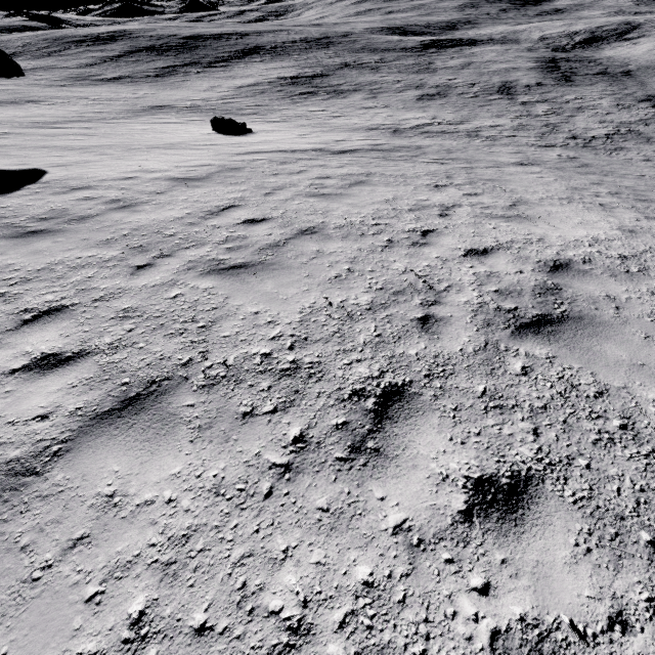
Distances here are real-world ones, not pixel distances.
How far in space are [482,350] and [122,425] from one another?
11.4ft

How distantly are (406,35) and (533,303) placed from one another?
308 feet

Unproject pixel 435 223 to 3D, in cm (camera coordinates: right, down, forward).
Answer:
(216, -208, 654)

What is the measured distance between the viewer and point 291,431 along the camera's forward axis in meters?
2.66

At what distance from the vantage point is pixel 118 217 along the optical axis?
648 cm

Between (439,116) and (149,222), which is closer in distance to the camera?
(149,222)

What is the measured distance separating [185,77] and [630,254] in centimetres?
5303

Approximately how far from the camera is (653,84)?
32281 mm

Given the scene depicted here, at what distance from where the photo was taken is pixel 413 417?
2.81m

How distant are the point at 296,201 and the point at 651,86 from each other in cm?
4518

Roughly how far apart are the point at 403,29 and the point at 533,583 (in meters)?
107

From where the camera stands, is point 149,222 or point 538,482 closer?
point 538,482

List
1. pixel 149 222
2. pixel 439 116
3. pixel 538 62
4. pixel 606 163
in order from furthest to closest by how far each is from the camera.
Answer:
1. pixel 538 62
2. pixel 439 116
3. pixel 606 163
4. pixel 149 222

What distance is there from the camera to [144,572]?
188cm

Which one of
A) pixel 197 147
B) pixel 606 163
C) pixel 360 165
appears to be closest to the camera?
pixel 360 165

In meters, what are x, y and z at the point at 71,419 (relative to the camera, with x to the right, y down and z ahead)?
(-2.11, 0.75, 2.69)

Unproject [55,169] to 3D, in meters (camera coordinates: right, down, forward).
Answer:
(-7.90, -4.60, 9.52)

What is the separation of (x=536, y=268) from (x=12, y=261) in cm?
801

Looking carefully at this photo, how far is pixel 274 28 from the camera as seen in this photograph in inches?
2859

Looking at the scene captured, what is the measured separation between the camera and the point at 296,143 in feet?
50.7

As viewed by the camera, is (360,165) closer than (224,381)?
No

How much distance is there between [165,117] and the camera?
77.0 feet

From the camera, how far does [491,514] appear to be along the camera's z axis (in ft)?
7.18
